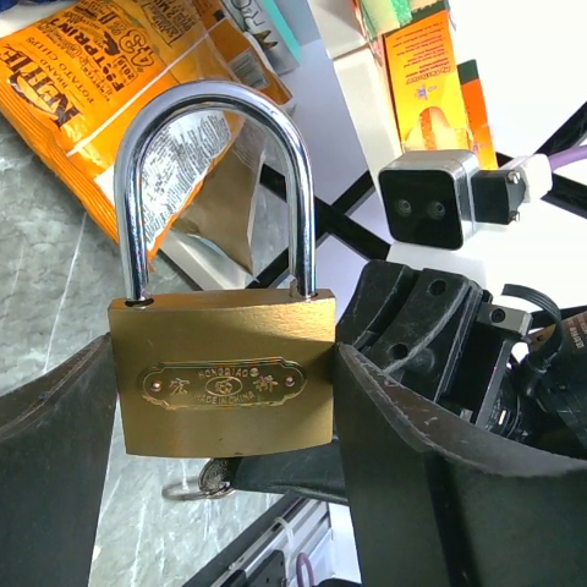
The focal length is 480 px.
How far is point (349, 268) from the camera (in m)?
0.745
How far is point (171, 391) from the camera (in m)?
0.144
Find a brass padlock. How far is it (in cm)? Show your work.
Location: (224, 372)
Opposite edges: (222, 82), (222, 456)
Apparent span = 456 − 82 = 374 px
Real span ≈ 10.9 cm
Depth = focal length × real span ÷ apparent span = 480 × 10.9 ÷ 374 = 14.0 cm
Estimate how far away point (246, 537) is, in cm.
53.8
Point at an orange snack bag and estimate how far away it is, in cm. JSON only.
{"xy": [72, 76], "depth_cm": 30.4}
